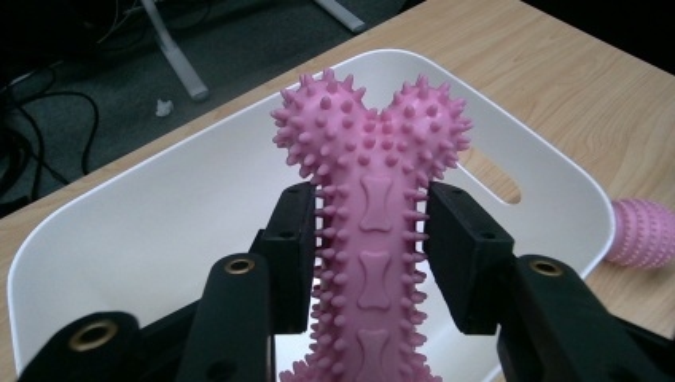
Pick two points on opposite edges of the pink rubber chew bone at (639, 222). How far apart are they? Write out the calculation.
True size ≈ 5.3 cm
Endpoints: (639, 199), (639, 266)
Size in the image = 266 − 199 = 67 px
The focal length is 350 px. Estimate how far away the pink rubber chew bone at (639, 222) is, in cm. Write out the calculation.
Distance = focal length × true size / size in the image = 350 × 5.3 / 67 = 27.7 cm
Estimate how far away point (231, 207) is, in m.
0.253
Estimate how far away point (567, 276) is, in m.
0.065
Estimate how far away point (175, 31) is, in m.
1.600
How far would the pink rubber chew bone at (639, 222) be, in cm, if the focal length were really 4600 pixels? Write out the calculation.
Distance = focal length × true size / size in the image = 4600 × 5.3 / 67 = 363.9 cm
